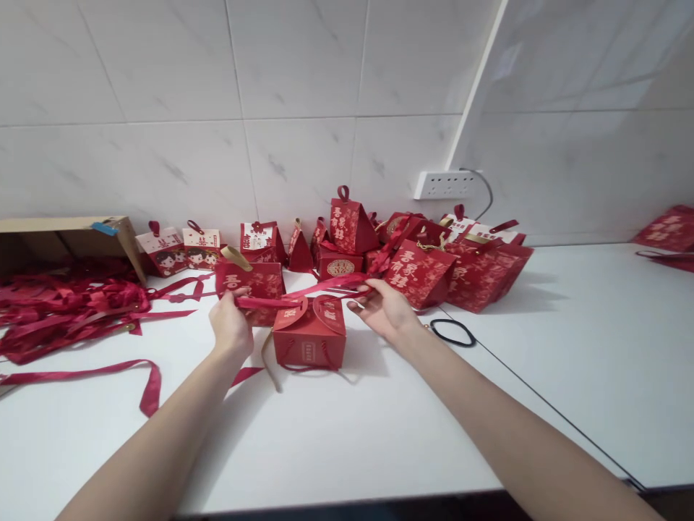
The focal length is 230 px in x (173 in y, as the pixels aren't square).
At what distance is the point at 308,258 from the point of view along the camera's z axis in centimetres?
57.0

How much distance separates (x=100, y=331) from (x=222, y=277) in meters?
0.24

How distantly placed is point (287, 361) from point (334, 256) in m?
0.30

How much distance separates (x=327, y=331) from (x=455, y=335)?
9.11 inches

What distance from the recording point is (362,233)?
0.50m

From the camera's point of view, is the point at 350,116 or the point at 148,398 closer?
the point at 148,398

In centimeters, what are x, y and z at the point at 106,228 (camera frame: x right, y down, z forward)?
(-46.2, -8.4, 34.9)

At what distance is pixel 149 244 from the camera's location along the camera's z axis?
45.3 cm

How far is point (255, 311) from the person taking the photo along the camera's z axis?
330mm

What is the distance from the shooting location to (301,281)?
0.55 metres

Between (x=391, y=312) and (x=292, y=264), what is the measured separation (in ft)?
1.13

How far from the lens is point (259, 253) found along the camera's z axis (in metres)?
0.46

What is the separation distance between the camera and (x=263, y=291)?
1.160 ft

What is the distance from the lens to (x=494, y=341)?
40.6cm

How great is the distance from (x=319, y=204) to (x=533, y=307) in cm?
52.3

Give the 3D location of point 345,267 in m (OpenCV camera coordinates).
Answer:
(-0.008, 0.020, 0.516)

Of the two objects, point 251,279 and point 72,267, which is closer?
point 251,279

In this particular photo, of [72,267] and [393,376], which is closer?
[393,376]

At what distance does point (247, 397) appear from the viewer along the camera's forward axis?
0.836 feet

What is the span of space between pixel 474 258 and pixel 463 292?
8.7 centimetres

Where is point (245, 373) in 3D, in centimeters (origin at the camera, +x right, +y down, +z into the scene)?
(-13.9, 20.5, 28.7)
